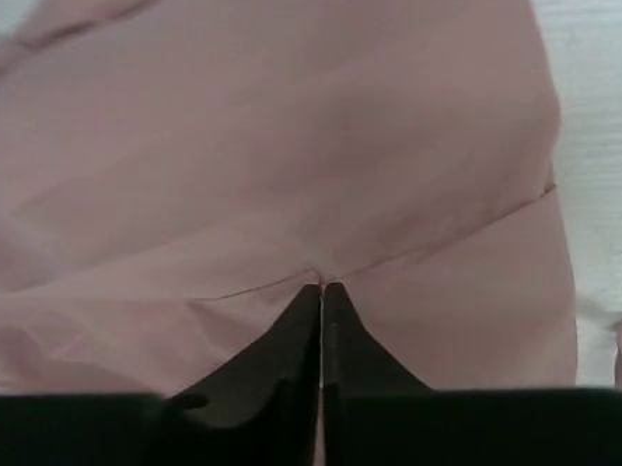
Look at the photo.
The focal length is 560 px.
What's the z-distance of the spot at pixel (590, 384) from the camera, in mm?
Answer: 226 millimeters
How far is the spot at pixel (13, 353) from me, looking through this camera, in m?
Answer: 0.313 meters
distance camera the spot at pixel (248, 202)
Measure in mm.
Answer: 248 millimeters
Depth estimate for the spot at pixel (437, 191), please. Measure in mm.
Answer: 218 millimeters
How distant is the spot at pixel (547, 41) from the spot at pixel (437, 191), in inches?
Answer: 2.7 inches
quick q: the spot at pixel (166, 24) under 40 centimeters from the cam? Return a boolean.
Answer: true
